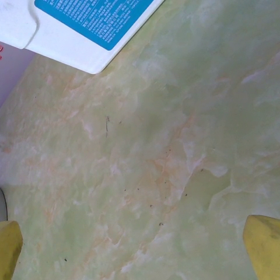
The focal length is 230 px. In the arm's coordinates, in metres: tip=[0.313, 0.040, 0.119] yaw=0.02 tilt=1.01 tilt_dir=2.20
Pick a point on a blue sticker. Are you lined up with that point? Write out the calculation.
Blue sticker: pixel (97, 14)
Going straight down, the gripper lands at: (231, 222)
Error right in the picture ≈ -0.076 m
Error up in the picture ≈ 0.206 m
Picture right, in the arm's axes = (cos(yaw), sin(yaw)) = (cos(0.02), sin(0.02)) = (1.000, 0.020)
Picture up, in the arm's axes = (-sin(yaw), cos(yaw)) = (-0.020, 1.000)
Move = error right · picture right + error up · picture up = -0.076 · (1.000, 0.020) + 0.206 · (-0.020, 1.000) = (-0.080, 0.204) m
Target = tip + move = (0.313, 0.040) + (-0.080, 0.204) = (0.233, 0.244) m
Distance to move = √((-0.080)² + 0.204²) = 0.219 m
Lined up (within 0.02 m)? 0.219 ≥ 0.02, so no
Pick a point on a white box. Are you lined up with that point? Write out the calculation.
White box: pixel (4, 23)
Going straight down, the gripper lands at: (231, 222)
Error right in the picture ≈ -0.123 m
Error up in the picture ≈ 0.178 m
Picture right, in the arm's axes = (cos(yaw), sin(yaw)) = (cos(0.02), sin(0.02)) = (1.000, 0.020)
Picture up, in the arm's axes = (-sin(yaw), cos(yaw)) = (-0.020, 1.000)
Move = error right · picture right + error up · picture up = -0.123 · (1.000, 0.020) + 0.178 · (-0.020, 1.000) = (-0.127, 0.176) m
Target = tip + move = (0.313, 0.040) + (-0.127, 0.176) = (0.186, 0.216) m
Distance to move = √((-0.127)² + 0.176²) = 0.217 m
Lined up (within 0.02 m)? 0.217 ≥ 0.02, so no
